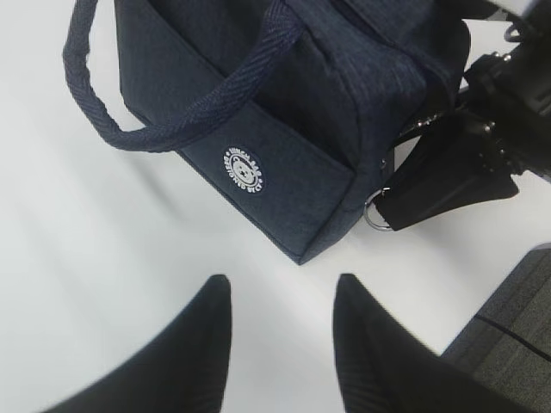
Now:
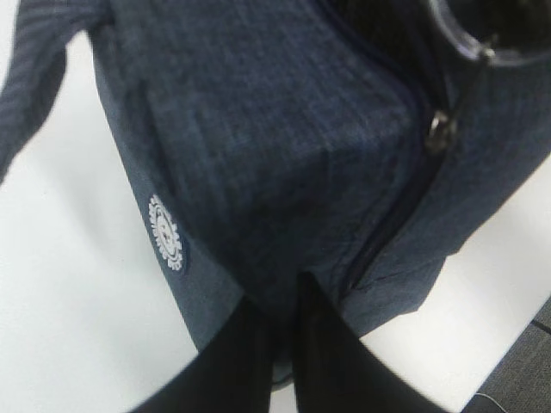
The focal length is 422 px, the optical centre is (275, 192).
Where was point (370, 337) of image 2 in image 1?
hidden
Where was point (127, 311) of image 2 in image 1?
[168, 299]
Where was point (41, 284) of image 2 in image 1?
[99, 276]
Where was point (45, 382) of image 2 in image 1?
[103, 352]
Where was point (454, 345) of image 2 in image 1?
[422, 330]
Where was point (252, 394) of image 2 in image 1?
on the gripper
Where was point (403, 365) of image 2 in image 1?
hidden
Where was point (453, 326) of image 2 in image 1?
[422, 316]
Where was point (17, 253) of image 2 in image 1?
[79, 251]
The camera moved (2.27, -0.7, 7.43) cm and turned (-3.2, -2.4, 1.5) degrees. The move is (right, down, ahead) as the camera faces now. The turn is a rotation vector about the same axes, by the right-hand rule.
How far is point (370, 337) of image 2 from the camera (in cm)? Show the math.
Same point in image 1: hidden, so can't triangulate
Estimated depth: about 25.8 cm
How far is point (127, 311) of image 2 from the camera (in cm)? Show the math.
Same point in image 1: (168, 299)
Lens distortion: small
Without the rotation = (168, 299) rotated by (3.2, 2.4, -1.5) degrees = (190, 276)
Parallax in x = 190 - 127 = 63 px
Pixels from centre = 190 - 275 = -85 px
Depth = (focal length * move right - pixels from centre * move ahead) / parallax = (422 * 2.27 - (-85) * 7.43) / 63 = (957.94 - (-631.55)) / 63 = 1589.49 / 63 = 25.2 cm
